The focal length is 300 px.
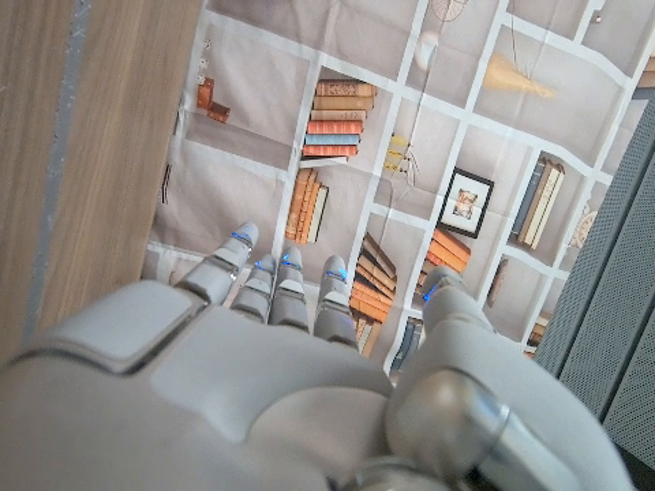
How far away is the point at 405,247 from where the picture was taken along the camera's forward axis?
0.61 metres

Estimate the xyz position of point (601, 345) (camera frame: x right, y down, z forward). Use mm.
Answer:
(1073, 369, 1302)

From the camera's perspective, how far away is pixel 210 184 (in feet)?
1.67

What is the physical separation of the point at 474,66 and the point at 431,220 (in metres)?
0.26

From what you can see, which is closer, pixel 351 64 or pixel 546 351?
pixel 351 64

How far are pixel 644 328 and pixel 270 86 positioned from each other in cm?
150.7

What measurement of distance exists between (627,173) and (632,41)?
1.01 m

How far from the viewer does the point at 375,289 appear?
61.7 centimetres

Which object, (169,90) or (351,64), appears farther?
(351,64)

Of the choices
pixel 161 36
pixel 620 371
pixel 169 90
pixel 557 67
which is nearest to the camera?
pixel 161 36

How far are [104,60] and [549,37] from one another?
705 mm

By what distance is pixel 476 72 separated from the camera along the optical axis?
0.57m

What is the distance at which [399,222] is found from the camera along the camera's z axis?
1.968 ft

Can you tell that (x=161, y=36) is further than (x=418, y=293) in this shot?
No

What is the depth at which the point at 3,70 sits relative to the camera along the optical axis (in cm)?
18.4

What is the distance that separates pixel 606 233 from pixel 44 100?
1.83 meters

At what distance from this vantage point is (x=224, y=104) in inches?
19.31

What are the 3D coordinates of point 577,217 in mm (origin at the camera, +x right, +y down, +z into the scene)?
(516, -53, 686)

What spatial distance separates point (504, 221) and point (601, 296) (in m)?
1.07

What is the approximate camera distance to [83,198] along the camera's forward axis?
296 mm

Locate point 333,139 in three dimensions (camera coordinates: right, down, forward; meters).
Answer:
(0.008, -0.173, 0.542)

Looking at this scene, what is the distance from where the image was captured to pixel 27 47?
0.649ft

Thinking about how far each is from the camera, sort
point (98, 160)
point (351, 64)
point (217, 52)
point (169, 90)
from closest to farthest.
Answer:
point (98, 160) → point (169, 90) → point (217, 52) → point (351, 64)
